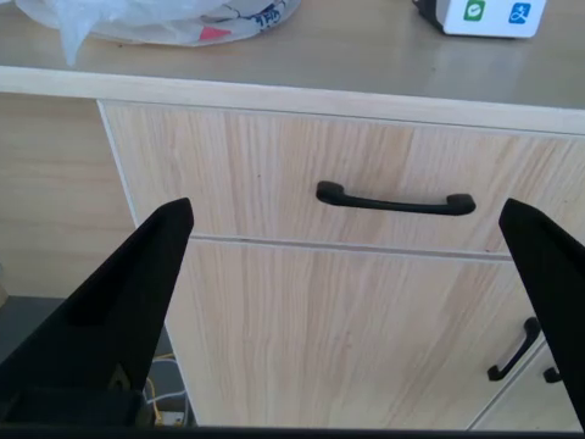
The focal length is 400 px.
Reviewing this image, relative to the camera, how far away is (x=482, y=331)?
1.451ft

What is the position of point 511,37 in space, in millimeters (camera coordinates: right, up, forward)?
(211, 176, 377)

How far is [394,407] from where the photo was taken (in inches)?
23.24

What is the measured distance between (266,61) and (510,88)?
17.9cm

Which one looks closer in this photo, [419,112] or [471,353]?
[419,112]

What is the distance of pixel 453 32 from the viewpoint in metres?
0.365

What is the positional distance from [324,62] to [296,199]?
0.106m

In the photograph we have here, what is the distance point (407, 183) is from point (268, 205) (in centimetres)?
11.3

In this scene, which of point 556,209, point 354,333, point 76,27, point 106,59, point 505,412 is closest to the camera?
point 76,27

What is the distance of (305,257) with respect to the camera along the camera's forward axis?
37.6 centimetres

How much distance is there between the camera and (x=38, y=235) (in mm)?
1114

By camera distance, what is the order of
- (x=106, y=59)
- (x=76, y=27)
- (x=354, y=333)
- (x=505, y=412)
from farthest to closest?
(x=505, y=412) → (x=354, y=333) → (x=106, y=59) → (x=76, y=27)

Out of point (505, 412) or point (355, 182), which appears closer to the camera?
point (355, 182)

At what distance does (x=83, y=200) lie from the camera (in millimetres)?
1018

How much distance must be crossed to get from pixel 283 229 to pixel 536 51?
0.281 m

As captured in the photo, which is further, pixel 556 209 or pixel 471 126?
pixel 556 209

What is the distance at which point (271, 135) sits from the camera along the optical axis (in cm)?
28.9

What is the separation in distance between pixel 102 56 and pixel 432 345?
0.436 meters

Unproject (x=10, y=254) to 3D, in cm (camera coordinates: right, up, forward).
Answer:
(-77.9, -9.7, 116.7)

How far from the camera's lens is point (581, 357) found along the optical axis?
8.6 centimetres

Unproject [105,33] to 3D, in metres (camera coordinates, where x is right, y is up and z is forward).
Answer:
(-0.119, 0.119, 0.267)

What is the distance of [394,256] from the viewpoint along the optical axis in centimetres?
36.7
